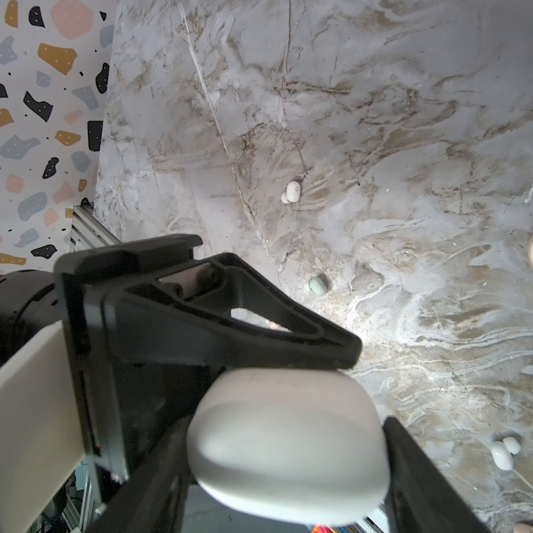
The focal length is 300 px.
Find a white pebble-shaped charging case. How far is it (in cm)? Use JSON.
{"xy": [289, 443], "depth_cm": 8.1}
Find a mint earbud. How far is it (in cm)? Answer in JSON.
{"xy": [317, 286], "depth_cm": 33.4}
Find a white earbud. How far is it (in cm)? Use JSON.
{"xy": [291, 192], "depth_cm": 34.3}
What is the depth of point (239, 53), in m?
0.362
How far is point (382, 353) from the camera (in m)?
0.316
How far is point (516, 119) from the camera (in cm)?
23.4
